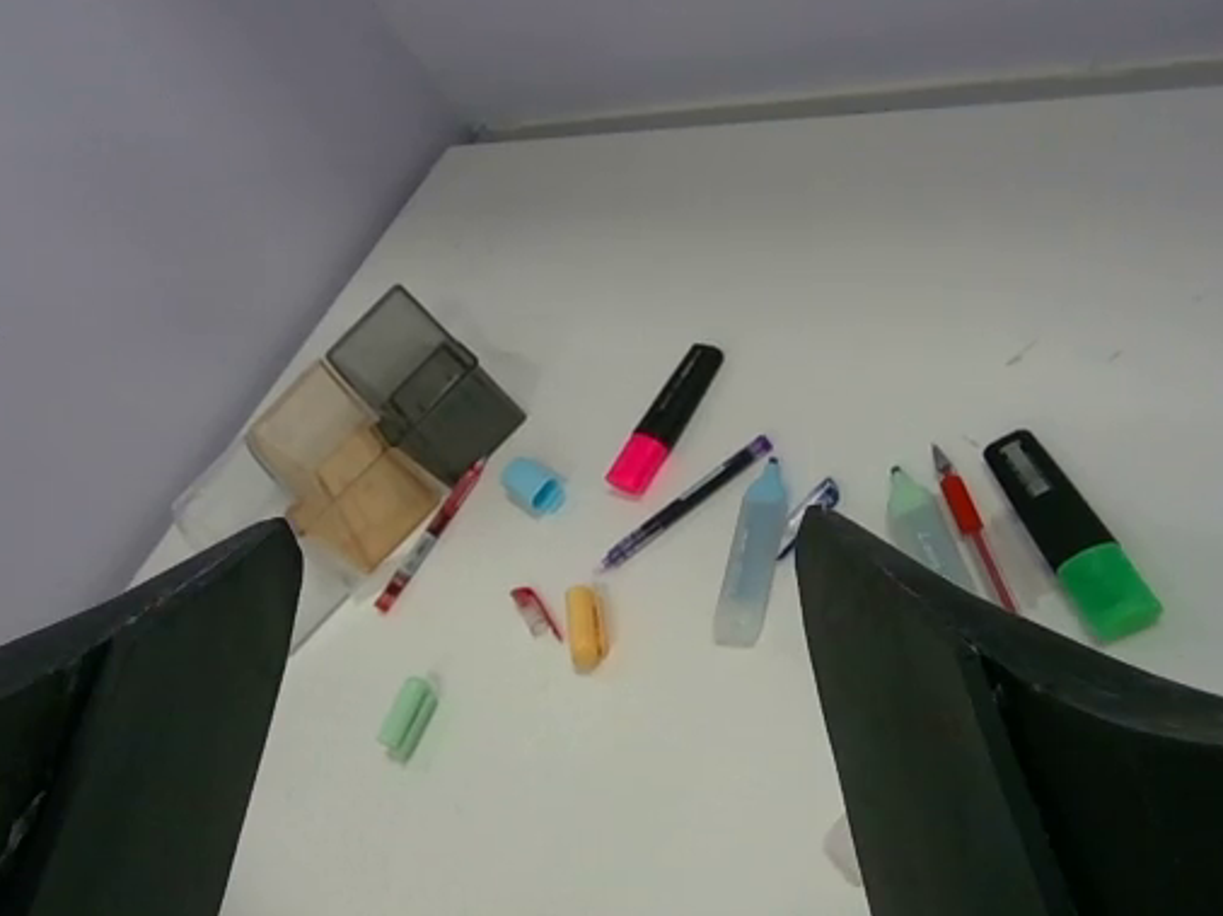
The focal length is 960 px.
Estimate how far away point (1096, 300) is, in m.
0.47
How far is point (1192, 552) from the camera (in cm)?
37.4
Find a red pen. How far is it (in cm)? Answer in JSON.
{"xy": [953, 487], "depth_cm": 44.0}
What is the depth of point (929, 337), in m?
0.51
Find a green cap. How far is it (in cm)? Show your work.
Location: (1103, 583)
Opposite edges: (1079, 613), (1136, 573)
Size in pixels = √((1136 - 1079)² + (613 - 573)²) = 70 px
Actual size ≈ 2.6 cm
Distance from the camera = focal length × actual size / size in pixels = 960 × 2.6 / 70 = 35.7 cm
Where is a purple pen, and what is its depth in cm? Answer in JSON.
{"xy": [760, 445], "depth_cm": 51.9}
